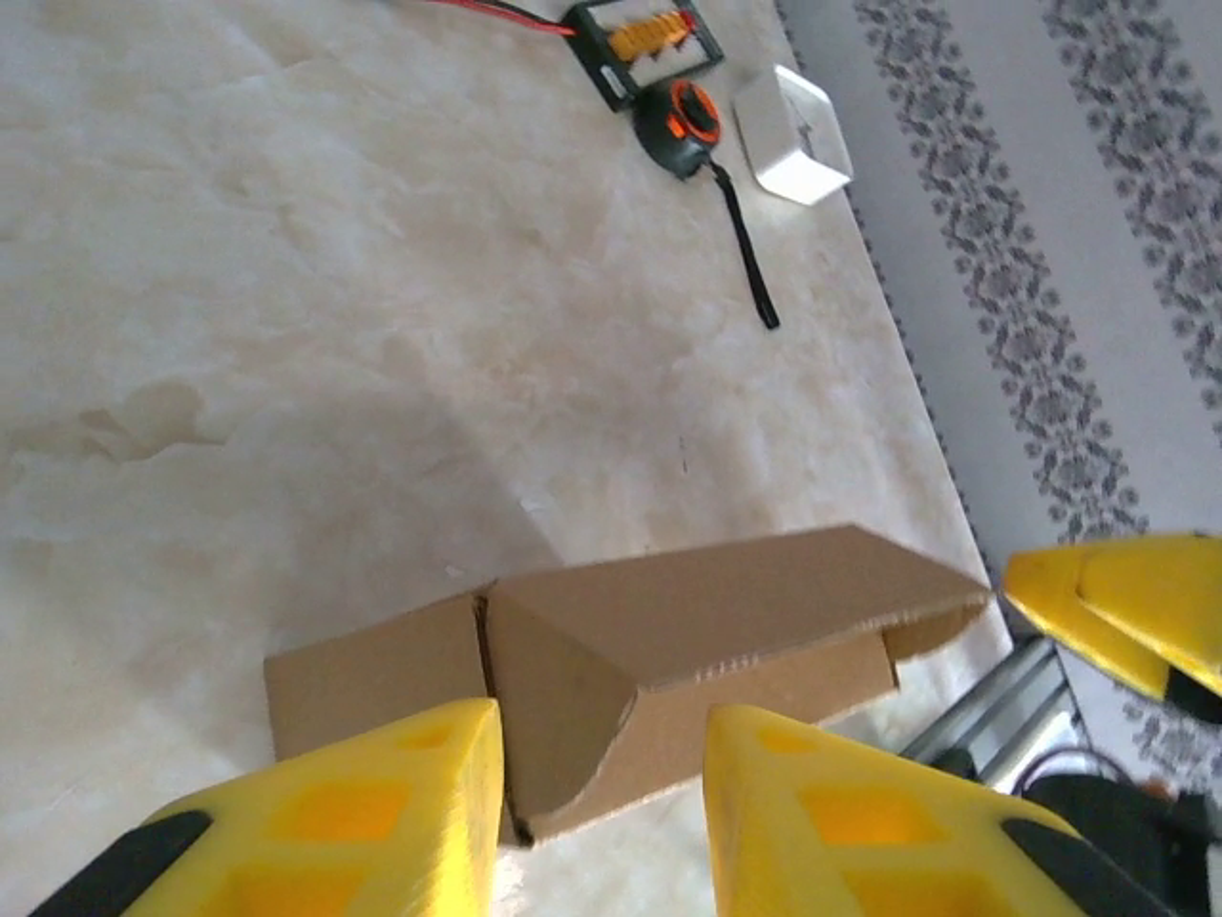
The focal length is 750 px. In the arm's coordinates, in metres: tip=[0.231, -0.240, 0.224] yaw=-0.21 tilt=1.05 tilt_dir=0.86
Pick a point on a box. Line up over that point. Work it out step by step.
Box: at (604, 660)
Where the gripper would land: (185, 765)
Gap right in the image ≈ 0.024 m
Gap up in the image ≈ 0.015 m
Image right, in the arm's axes = (cos(yaw), sin(yaw)) = (cos(-0.21), sin(-0.21)) = (0.978, -0.208)
Image up, in the arm's axes = (-sin(yaw), cos(yaw)) = (0.208, 0.978)
Move = gap right × image right + gap up × image up = 0.024 × (0.978, -0.208) + 0.015 × (0.208, 0.978) = (0.027, 0.010) m
Target = tip + move = (0.231, -0.240) + (0.027, 0.010) = (0.258, -0.230) m
Length of the move = √(0.027² + 0.010²) = 0.029 m
Lined up to begin with (within 0.02 m)? 0.029 ≥ 0.02, so no
